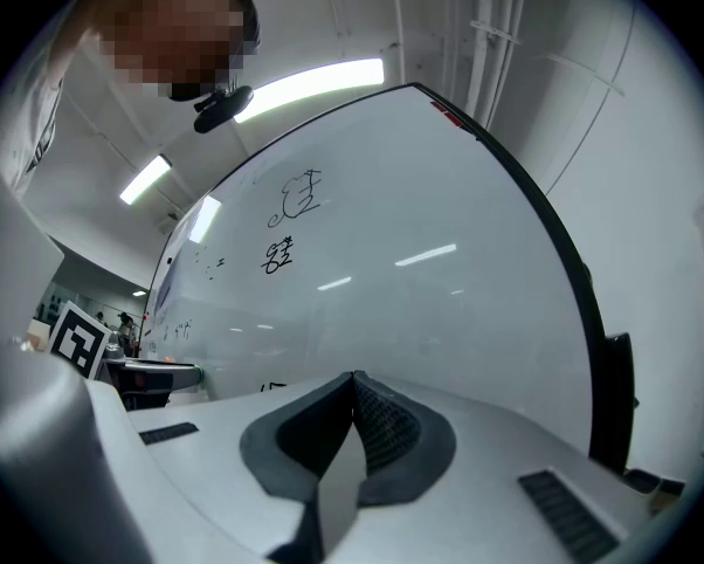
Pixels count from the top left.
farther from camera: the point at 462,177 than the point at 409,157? Nope.
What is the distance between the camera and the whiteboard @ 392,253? 145 mm.
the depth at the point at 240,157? 1899 mm.
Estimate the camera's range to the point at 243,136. 1643 mm.
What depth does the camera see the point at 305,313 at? 158 mm.
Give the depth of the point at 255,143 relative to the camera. 1757 mm.
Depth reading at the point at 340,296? 149 mm.
